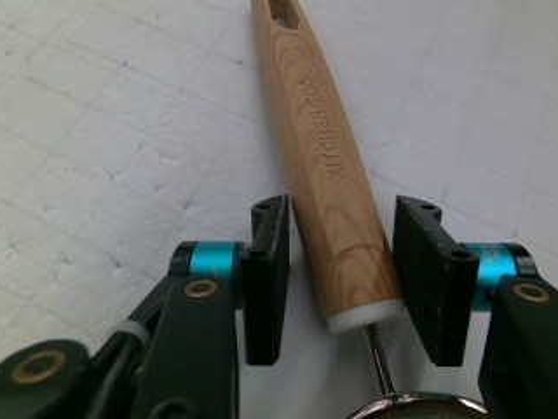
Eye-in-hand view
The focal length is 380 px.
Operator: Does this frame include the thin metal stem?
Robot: yep
